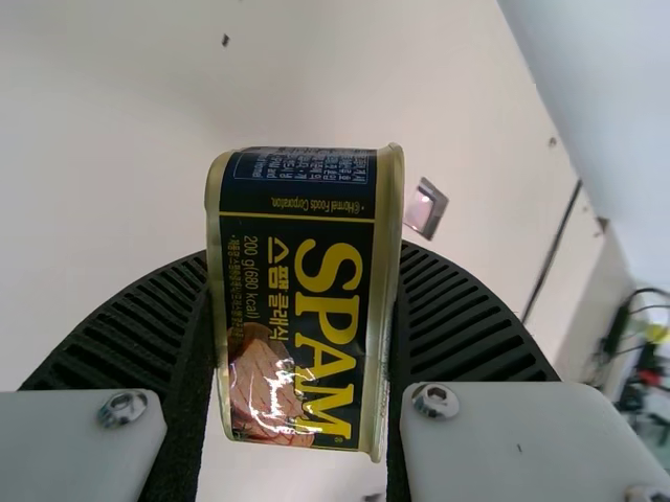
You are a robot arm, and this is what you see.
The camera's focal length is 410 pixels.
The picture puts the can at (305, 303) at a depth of 10.3 centimetres.
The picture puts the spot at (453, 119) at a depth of 42.8 centimetres.
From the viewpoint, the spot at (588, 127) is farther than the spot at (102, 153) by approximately 40.9 centimetres.
